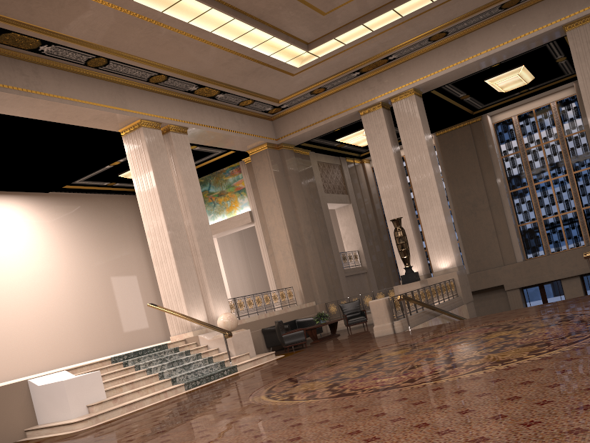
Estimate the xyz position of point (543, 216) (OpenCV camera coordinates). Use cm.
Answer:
(926, -15, 2411)

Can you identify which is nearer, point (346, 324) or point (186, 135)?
point (186, 135)

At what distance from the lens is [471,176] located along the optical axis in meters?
24.8

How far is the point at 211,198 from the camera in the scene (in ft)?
74.2

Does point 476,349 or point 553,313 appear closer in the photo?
point 476,349

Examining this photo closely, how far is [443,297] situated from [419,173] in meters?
3.95

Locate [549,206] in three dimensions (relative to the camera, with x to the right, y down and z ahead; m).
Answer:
(9.41, -0.49, 24.01)

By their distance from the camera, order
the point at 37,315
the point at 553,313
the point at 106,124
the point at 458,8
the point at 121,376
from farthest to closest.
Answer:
1. the point at 37,315
2. the point at 458,8
3. the point at 106,124
4. the point at 121,376
5. the point at 553,313

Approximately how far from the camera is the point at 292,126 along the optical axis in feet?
67.9

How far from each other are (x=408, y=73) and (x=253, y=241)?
12.3 m

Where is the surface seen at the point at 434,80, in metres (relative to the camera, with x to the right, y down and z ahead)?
(3.93, -3.92, 18.69)

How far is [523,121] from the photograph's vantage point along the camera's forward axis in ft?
80.5

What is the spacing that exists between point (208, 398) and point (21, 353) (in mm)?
9750

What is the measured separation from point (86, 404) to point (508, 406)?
790cm

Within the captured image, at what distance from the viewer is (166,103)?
1646 centimetres

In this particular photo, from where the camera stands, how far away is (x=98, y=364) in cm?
1251

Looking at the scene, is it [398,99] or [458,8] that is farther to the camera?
[398,99]

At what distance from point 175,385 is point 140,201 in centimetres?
546

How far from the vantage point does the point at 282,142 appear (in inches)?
826

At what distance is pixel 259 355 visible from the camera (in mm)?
14769

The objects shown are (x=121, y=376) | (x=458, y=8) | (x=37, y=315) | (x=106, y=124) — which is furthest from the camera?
(x=37, y=315)

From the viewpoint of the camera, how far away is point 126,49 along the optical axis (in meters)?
14.0

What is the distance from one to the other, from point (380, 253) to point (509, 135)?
21.5 ft
